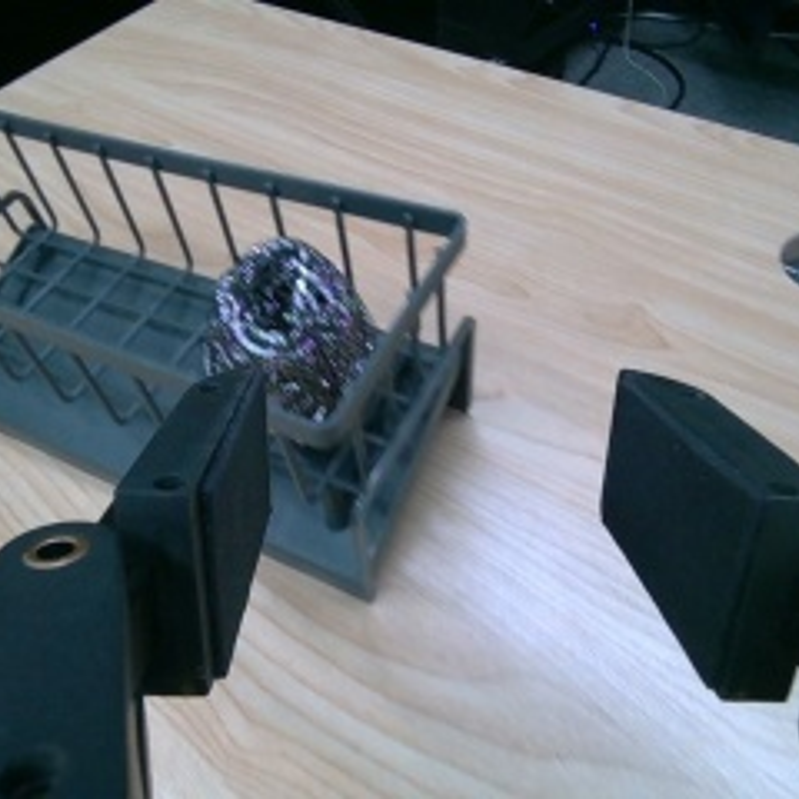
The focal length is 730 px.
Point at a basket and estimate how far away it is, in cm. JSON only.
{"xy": [38, 241], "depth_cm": 33.7}
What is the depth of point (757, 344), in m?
0.309
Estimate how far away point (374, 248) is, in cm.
37.6
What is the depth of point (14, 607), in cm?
6.1
